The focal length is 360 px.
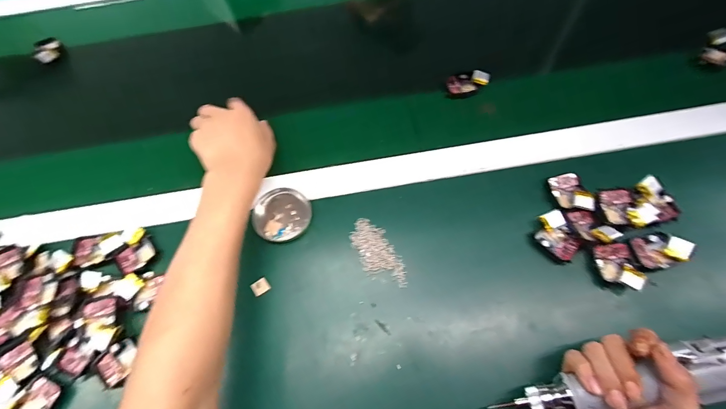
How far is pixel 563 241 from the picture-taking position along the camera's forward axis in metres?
0.399

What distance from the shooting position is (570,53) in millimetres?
859

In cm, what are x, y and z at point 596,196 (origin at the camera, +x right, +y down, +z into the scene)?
(26.6, -0.9, 41.6)

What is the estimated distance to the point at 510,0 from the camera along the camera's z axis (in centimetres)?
96.4

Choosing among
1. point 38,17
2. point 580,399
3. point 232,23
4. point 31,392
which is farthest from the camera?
point 38,17

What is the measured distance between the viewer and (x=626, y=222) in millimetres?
401

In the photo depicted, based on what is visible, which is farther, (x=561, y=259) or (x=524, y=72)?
(x=524, y=72)

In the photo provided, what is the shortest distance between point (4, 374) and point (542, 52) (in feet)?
3.959

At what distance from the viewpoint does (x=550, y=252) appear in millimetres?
395

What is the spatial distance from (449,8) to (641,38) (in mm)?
748

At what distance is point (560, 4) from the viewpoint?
85.4 cm

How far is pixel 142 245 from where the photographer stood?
41.9 centimetres

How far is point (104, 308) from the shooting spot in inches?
14.95

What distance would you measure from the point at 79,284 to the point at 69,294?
13 millimetres

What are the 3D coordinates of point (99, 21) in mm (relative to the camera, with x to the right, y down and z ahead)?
(-749, -519, 1032)

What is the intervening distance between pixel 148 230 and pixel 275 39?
0.540 metres

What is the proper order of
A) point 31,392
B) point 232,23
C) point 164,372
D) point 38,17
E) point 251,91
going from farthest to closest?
1. point 38,17
2. point 232,23
3. point 251,91
4. point 31,392
5. point 164,372

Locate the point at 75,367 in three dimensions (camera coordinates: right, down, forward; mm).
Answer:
(-292, 165, 370)

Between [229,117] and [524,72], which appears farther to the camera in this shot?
[524,72]

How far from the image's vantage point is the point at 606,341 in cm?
31.5

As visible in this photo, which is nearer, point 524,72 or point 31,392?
point 31,392

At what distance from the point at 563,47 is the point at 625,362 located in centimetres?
82.8

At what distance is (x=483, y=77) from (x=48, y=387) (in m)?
0.618
